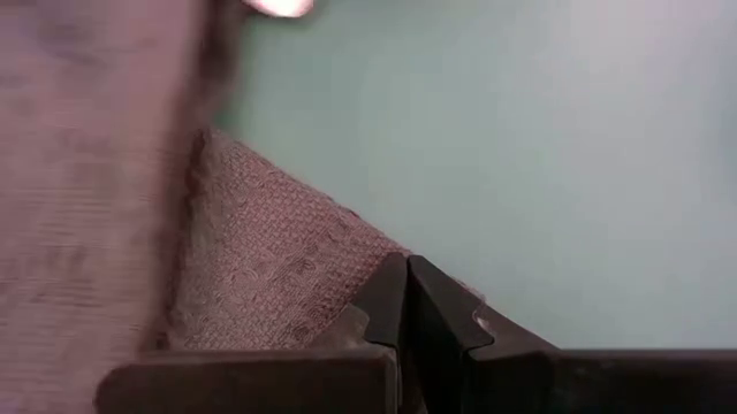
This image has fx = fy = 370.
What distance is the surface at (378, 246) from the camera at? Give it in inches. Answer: 4.2 inches
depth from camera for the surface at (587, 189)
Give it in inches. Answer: 4.3 inches
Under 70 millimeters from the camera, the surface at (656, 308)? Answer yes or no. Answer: No
